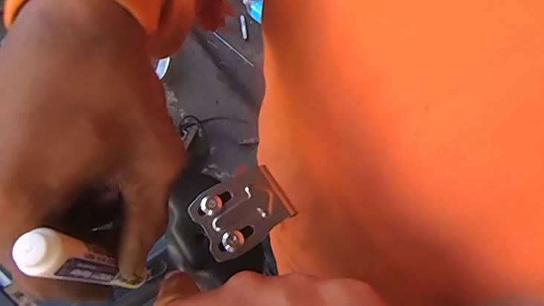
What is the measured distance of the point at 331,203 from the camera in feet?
0.980

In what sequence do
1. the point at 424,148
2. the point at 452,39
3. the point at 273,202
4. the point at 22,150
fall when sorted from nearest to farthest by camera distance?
the point at 22,150 → the point at 452,39 → the point at 424,148 → the point at 273,202

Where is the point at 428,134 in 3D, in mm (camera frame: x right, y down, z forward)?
(70, -9, 190)

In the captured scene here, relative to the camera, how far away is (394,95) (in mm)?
203

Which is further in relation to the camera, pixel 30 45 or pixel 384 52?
pixel 384 52

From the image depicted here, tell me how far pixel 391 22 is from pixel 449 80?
0.039 meters

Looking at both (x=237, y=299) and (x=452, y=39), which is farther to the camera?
(x=452, y=39)

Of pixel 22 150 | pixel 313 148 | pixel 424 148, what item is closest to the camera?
pixel 22 150

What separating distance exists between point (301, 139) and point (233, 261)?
0.112 m

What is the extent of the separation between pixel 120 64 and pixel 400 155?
0.138 metres

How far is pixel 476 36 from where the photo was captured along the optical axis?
0.154m

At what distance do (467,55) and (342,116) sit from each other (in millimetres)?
97

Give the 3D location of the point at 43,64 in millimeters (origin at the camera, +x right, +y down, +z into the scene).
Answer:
(-82, -32, 152)

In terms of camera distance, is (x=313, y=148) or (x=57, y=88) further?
(x=313, y=148)

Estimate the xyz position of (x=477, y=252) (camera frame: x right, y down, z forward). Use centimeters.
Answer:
(9.9, 4.8, 20.5)

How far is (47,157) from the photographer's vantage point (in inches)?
5.72

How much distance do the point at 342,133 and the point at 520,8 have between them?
0.131m

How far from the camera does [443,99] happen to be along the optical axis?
0.177 metres

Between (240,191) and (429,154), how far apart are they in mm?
116

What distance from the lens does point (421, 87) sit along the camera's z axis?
0.610 feet

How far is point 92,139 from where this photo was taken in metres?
0.152

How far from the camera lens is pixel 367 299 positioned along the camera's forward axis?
144mm

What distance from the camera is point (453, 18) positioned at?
0.525 feet
